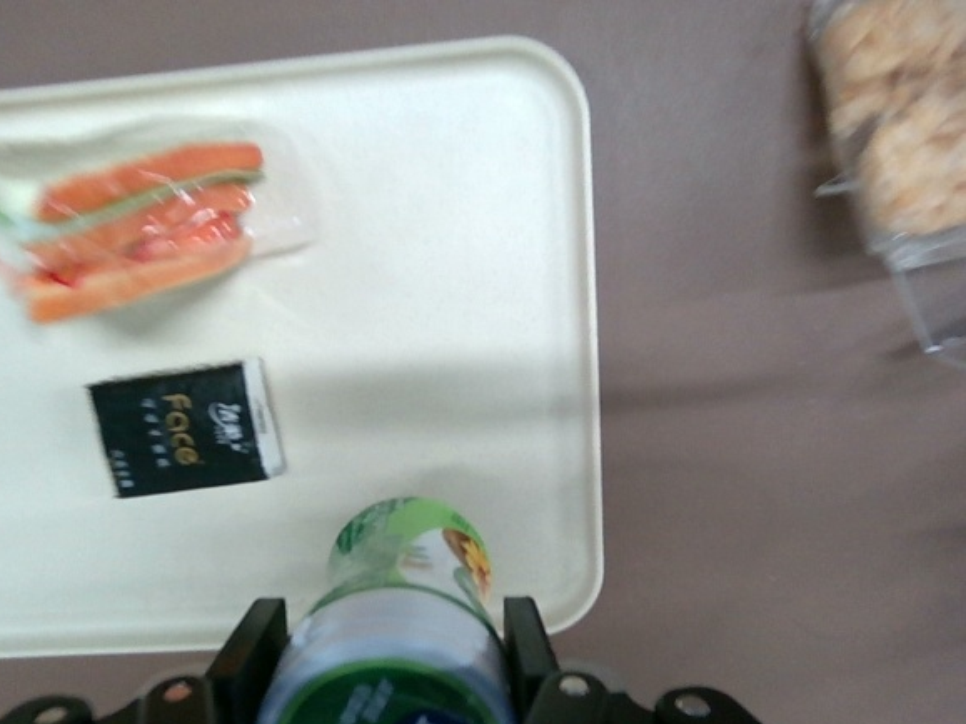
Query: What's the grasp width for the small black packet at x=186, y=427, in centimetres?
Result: About 5 cm.
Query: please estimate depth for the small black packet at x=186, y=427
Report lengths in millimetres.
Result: About 281 mm.
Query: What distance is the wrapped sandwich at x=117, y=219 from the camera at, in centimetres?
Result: About 23 cm.
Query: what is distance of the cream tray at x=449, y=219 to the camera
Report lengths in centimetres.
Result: About 28 cm.
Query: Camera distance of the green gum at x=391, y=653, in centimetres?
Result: About 12 cm.
